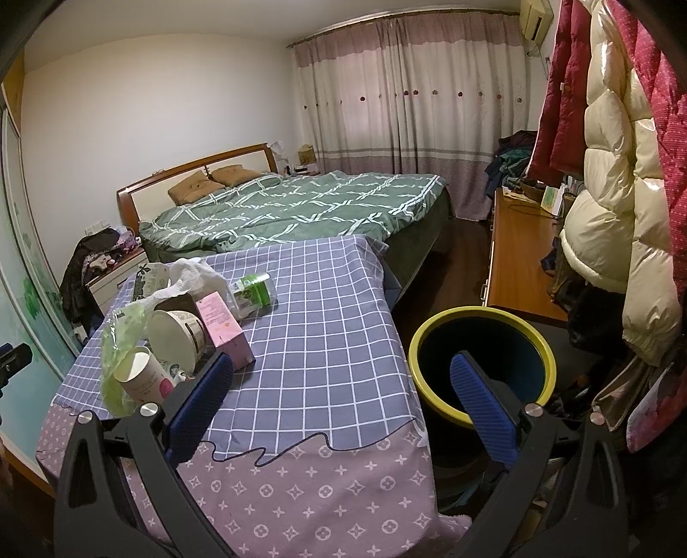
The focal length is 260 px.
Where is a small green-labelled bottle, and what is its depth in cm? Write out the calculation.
Location: (251, 289)
Endpoints: (242, 277), (258, 311)
Span in the image = sqrt((258 - 242)**2 + (311 - 277)**2) = 38 px
True span ~ 5.9 cm
Depth = focal length * true span / span in the image = 260 * 5.9 / 38 = 40.4 cm
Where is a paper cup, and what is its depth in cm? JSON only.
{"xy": [144, 378], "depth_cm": 19.6}
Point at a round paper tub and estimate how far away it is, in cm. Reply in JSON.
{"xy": [178, 335], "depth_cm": 27.7}
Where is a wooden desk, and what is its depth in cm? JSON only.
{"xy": [520, 265], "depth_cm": 75.0}
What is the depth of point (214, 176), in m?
2.33
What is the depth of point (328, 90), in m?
2.77
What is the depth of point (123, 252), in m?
1.59
